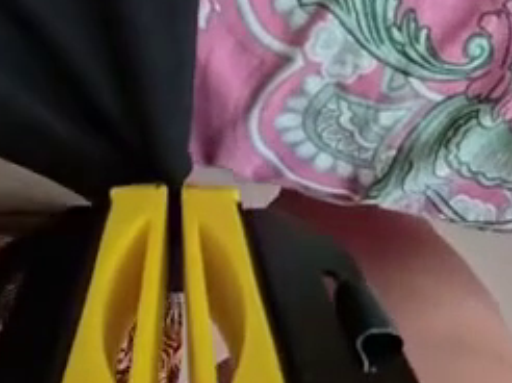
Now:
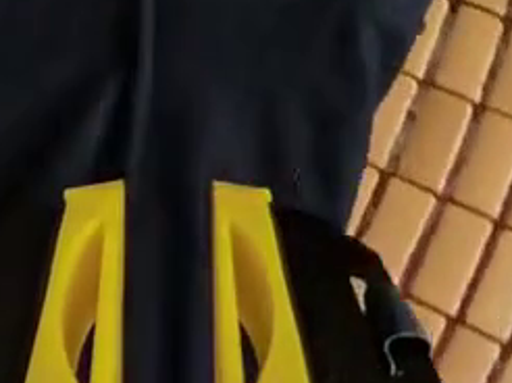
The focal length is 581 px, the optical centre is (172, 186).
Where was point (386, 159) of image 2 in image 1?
out of view
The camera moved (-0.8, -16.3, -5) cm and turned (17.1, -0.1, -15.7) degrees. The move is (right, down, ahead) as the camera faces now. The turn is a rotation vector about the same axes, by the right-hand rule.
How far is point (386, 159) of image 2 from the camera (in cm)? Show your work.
Match in image 1: out of view, so can't triangulate
Estimated depth ≈ 23.7 cm
